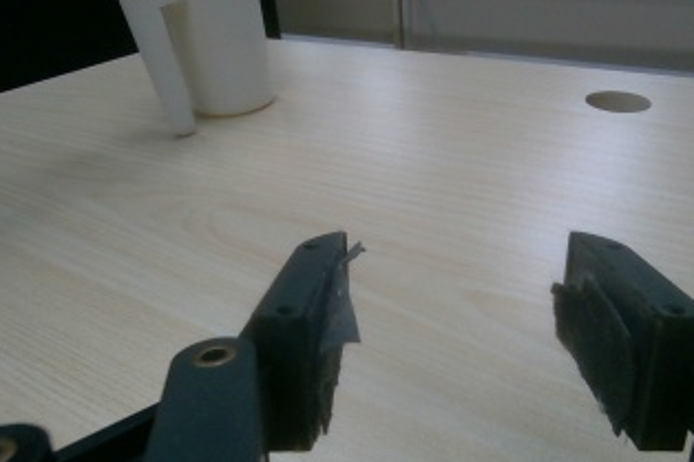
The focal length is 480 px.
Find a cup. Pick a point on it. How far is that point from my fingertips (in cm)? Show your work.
Where the fingertips would meet: pixel (450, 264), depth ≈ 11.2 cm
Cup: pixel (204, 43), depth ≈ 34.9 cm
Forward = object depth - fingertip depth = 34.9 - 11.2 = 23.7 cm
Right of the fingertips ≈ -16.0 cm
Down from the fingertips ≈ -14.7 cm
Straight-line distance = sqrt(forward^2 + right^2 + down^2) = sqrt(23.7^2 + (-16.0)^2 + (-14.7)^2) = 32.2 cm
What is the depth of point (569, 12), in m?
1.501
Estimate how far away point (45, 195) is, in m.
0.296
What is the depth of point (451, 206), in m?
0.267
